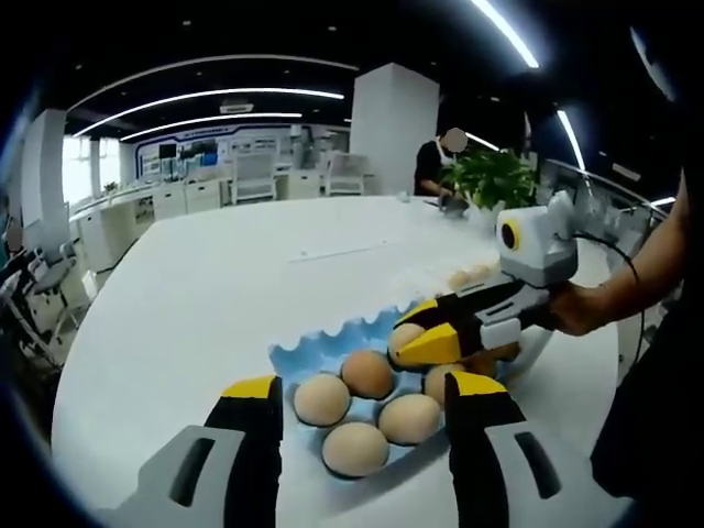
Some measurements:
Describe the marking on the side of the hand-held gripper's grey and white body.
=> It has a yellow ring around a dark circle.
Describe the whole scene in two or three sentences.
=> A large white table in an office or lab holds a blue tray of brown eggs, and a person on the right is reaching in with a hand-held gripper. A leafy green plant and another person in dark clothing are at the far side of the table. Behind them are white cabinets, chairs and long strip lights on a dark ceiling.
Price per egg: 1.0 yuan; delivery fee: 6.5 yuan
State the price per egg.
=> The price per egg is 1.0 yuan.
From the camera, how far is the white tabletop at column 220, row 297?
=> ~31.3 cm
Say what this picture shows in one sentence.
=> A person uses a hand-held gripper with yellow tips to handle an egg in a blue tray on a white table, seen from between the jaws of another gripper.
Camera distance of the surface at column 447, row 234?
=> ~69.1 cm
